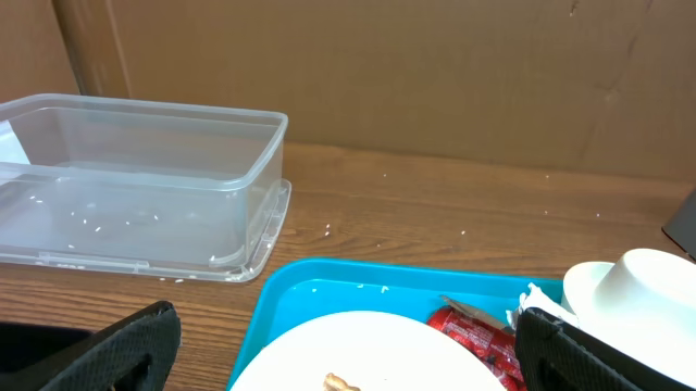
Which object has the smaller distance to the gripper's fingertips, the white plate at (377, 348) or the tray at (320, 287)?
white plate

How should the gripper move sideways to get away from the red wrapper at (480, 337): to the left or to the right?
left

